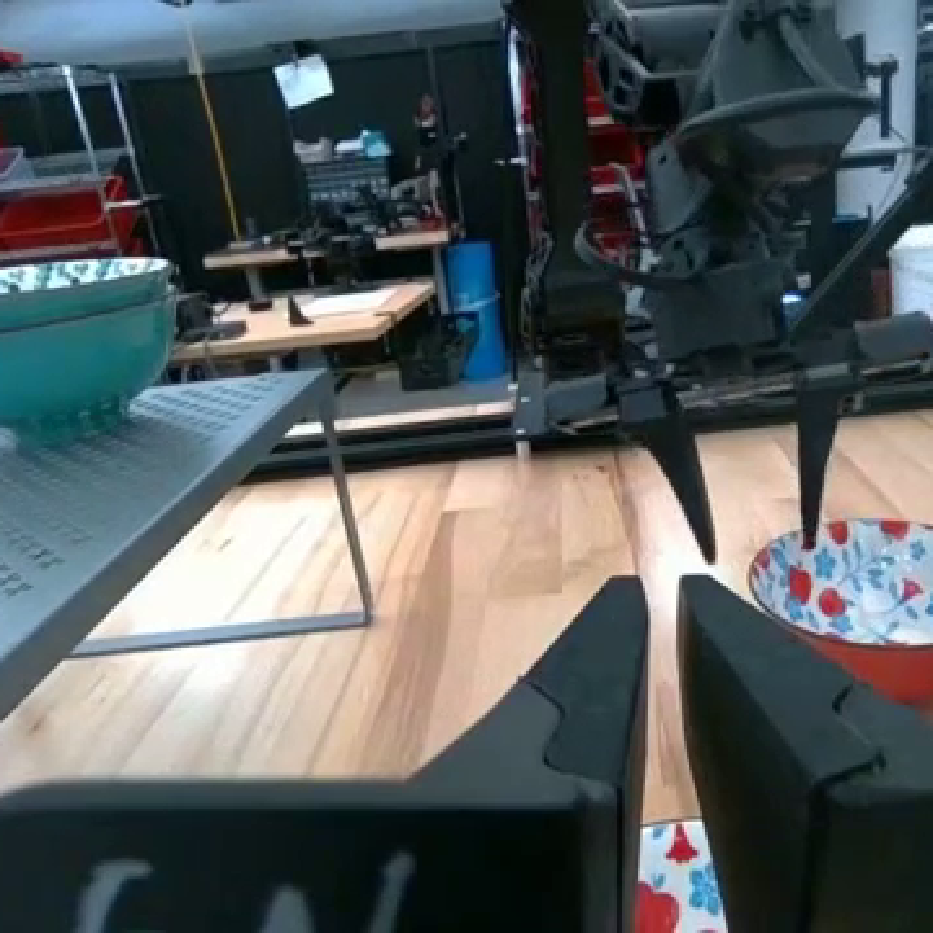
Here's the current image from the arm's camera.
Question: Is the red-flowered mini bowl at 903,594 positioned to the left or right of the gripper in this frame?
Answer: Easy: right.

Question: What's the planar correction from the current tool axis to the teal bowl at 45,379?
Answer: To line the gripper up with the teal bowl at 45,379 in its own frame, it should move 23.2cm to the left and 2.4cm down.

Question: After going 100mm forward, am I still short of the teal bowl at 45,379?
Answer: Yes.

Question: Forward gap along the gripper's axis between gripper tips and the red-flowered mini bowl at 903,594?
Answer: Around 28.2cm forward.

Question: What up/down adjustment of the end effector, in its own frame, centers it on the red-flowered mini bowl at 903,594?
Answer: The gripper's vertical error to the red-flowered mini bowl at 903,594, expressed in its own frame, is 14.6cm down.

